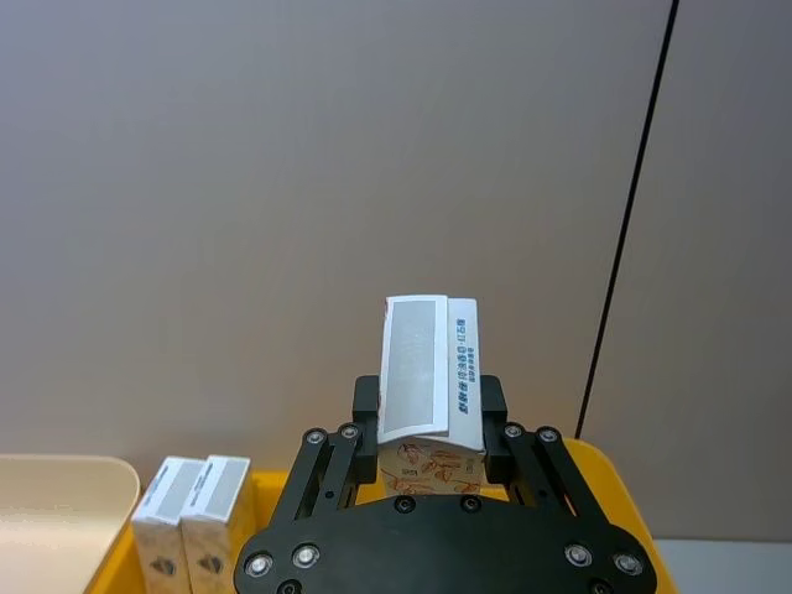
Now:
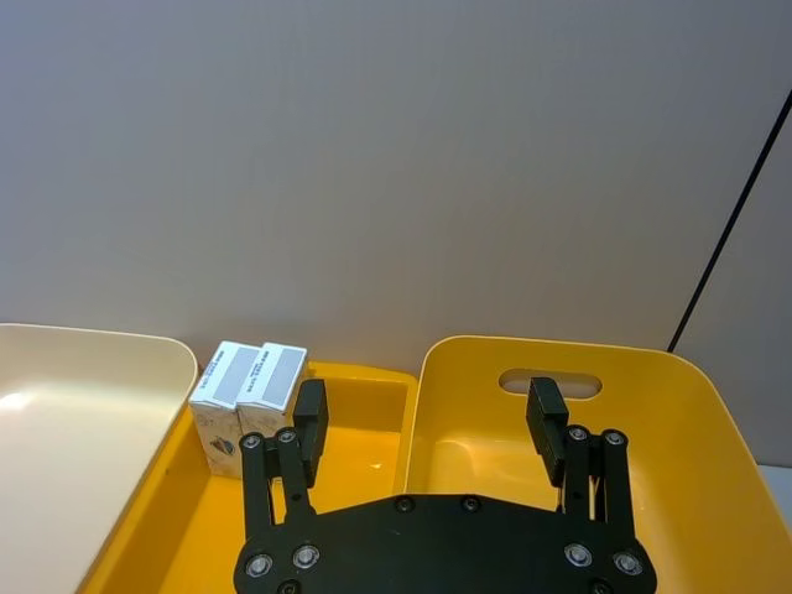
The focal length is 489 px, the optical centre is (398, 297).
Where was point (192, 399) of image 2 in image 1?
[134, 517]
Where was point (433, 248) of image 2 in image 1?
[363, 359]
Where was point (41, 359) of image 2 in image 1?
out of view
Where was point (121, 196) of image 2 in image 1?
[76, 323]
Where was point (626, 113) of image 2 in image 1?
[507, 246]
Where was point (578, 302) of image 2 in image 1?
hidden
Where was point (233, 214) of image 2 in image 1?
[181, 337]
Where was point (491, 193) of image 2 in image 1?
hidden
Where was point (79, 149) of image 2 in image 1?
[40, 284]
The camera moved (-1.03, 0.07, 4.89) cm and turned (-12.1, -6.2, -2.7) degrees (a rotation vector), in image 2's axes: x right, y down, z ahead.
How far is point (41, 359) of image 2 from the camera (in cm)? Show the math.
In image 1: out of view, so can't triangulate
Depth by eye ~ 45.4 cm
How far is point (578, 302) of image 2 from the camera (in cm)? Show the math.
In image 1: hidden, so can't triangulate
Depth by eye ~ 34.3 cm
